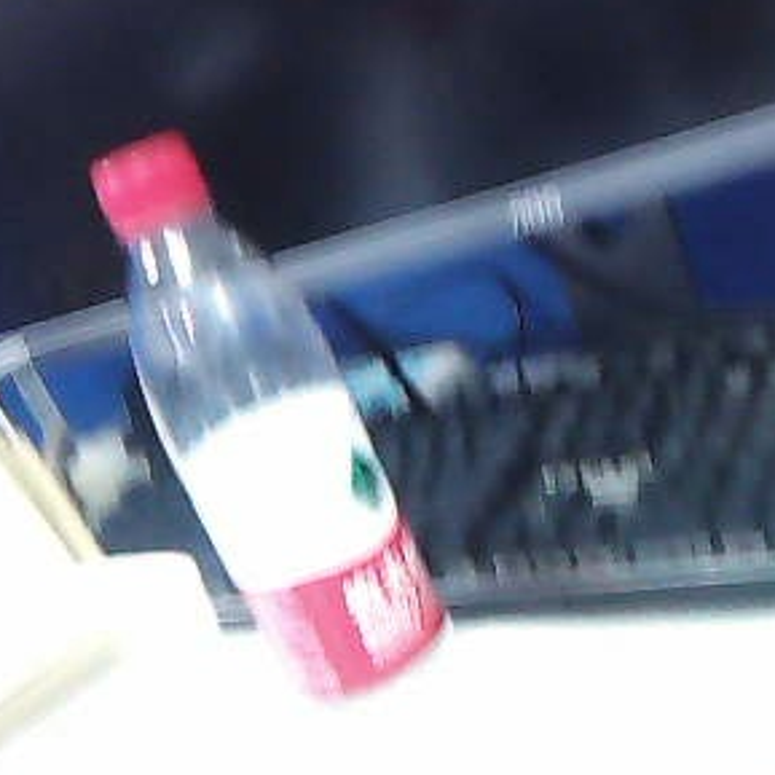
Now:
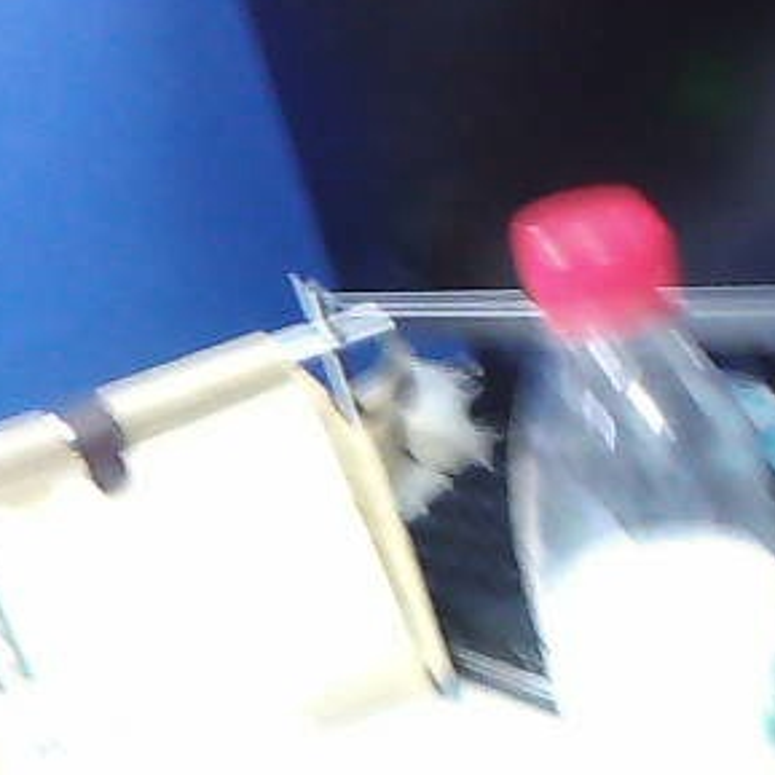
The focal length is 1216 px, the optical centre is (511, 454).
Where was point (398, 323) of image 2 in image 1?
[39, 359]
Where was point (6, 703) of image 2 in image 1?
out of view
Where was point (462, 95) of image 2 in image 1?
[47, 150]
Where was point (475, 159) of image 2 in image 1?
[71, 200]
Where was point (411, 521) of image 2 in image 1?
[92, 533]
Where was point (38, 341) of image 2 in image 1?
out of view
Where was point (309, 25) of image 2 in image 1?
out of view
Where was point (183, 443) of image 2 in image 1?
out of view
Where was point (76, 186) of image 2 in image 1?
out of view
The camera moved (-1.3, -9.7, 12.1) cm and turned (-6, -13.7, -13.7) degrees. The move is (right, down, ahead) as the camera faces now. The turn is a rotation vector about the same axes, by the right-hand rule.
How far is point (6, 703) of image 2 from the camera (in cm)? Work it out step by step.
In image 1: out of view, so can't triangulate
Estimated depth ~ 46.8 cm
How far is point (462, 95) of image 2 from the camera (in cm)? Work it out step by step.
In image 1: (47, 150)
Lens distortion: small
Corrected for the turn = (47, 150) rotated by (6, 13.7, 13.7) degrees = (442, -36)
Parallax in y = -36 - 95 = -131 px
Pixels from centre = -36 - 454 = -490 px
Depth = (focal length * move down - pixels from centre * move ahead) / parallax = (1216 * (-9.7) - (-490) * 12.1) / (-131) = (-11795.2 - (-5929)) / (-131) = -5866.2 / (-131) = 44.8 cm
